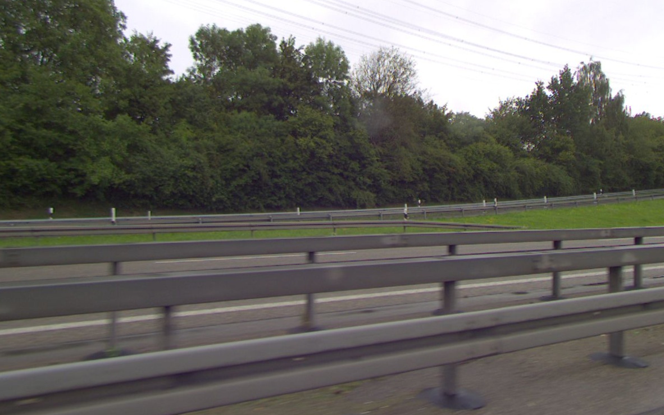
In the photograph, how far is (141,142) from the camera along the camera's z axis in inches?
1449

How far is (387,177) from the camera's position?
167 feet

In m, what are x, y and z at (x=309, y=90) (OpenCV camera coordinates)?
(-1.85, -9.36, 45.69)

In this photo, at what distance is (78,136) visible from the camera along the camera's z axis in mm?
33434

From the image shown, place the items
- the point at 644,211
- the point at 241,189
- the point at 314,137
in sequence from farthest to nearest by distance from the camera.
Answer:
the point at 644,211
the point at 314,137
the point at 241,189

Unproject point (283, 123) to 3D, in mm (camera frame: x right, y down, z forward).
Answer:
(-3851, -6415, 43635)

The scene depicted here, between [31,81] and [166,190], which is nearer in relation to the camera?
[31,81]

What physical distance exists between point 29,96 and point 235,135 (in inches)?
546

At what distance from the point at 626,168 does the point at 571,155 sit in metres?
15.1

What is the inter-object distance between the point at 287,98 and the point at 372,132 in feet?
33.6

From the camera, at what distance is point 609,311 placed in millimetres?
4543

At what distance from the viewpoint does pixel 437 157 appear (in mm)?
52794

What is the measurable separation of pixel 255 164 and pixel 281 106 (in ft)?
23.4

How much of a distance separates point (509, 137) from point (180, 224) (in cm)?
5290

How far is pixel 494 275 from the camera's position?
408cm

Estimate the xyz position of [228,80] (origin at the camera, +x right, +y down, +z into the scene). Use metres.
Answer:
(-8.34, -9.86, 44.49)

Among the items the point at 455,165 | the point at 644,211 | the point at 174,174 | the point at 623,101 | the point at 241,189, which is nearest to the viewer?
the point at 174,174

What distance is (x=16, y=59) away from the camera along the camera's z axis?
3406cm

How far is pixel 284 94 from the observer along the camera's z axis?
147ft

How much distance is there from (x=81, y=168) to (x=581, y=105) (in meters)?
59.2

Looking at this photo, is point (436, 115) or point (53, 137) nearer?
point (53, 137)

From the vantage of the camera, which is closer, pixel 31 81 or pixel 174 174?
pixel 31 81

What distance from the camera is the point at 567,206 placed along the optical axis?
46.2 metres
